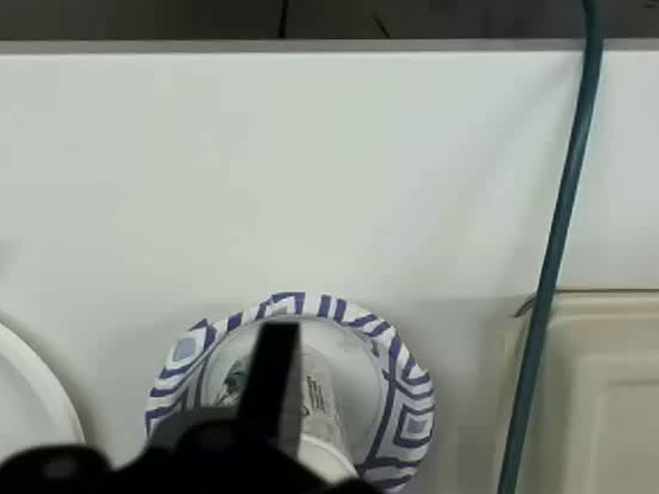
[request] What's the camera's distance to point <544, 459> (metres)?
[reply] 0.439 metres.
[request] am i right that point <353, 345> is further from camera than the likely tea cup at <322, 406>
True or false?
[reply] True.
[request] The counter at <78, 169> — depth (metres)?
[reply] 0.446 metres.
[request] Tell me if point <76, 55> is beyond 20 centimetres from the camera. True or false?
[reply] True.
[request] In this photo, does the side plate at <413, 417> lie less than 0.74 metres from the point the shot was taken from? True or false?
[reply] True.
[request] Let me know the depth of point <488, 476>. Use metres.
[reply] 0.523 metres.
